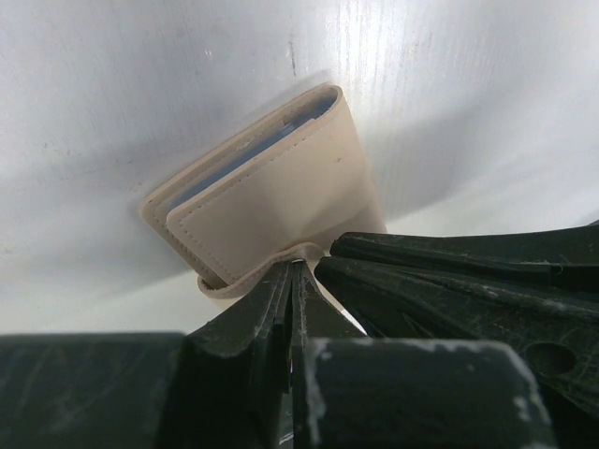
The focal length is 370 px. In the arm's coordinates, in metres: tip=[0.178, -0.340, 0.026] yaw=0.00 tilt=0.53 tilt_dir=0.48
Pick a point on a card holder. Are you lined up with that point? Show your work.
Card holder: at (269, 198)
Spot straight below the gripper: (274, 242)
Offset right in the picture ~ -0.007 m
Offset up in the picture ~ 0.035 m
Picture right, in the arm's axes = (cos(yaw), sin(yaw)) = (cos(0.00), sin(0.00)) = (1.000, 0.000)
Picture up, in the arm's axes = (-sin(yaw), cos(yaw)) = (0.000, 1.000)
Move = offset right * picture right + offset up * picture up = -0.007 * (1.000, 0.000) + 0.035 * (0.000, 1.000) = (-0.007, 0.035) m
New position = tip + move = (0.178, -0.340) + (-0.007, 0.035) = (0.171, -0.305) m
Distance to move = sqrt((-0.007)**2 + 0.035**2) = 0.036 m
Lined up (within 0.02 m)? 0.036 >= 0.02, so no
